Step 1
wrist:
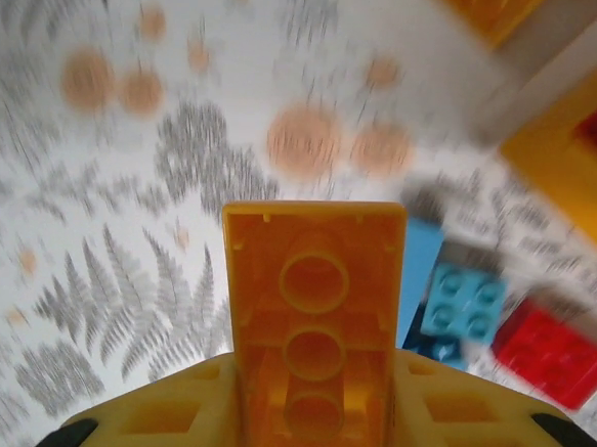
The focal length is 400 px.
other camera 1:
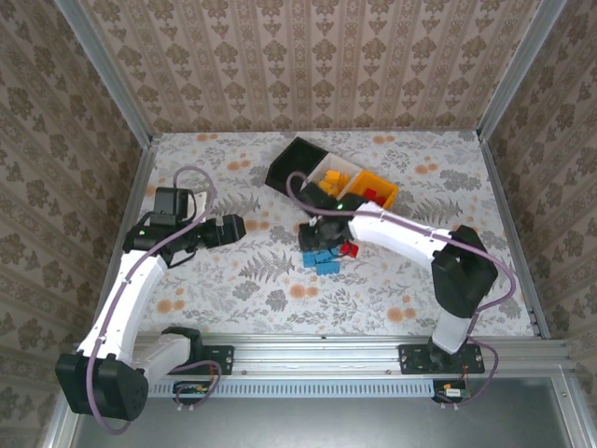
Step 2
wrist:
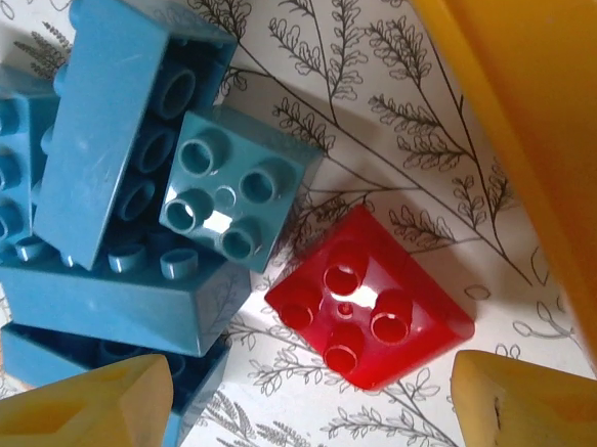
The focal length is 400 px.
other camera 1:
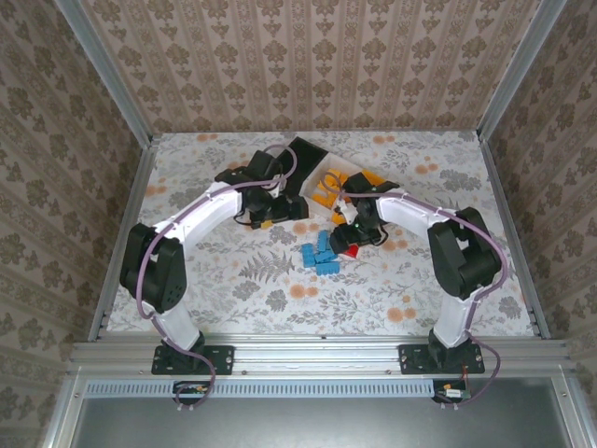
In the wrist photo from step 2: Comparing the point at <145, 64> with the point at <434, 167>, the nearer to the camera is the point at <145, 64>.
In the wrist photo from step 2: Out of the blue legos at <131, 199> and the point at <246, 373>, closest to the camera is the blue legos at <131, 199>.
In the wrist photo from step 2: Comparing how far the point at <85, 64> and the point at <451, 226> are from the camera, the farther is the point at <451, 226>.
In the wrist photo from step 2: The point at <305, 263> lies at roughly 98 mm from the camera.
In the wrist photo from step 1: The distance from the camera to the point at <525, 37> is 177 mm.
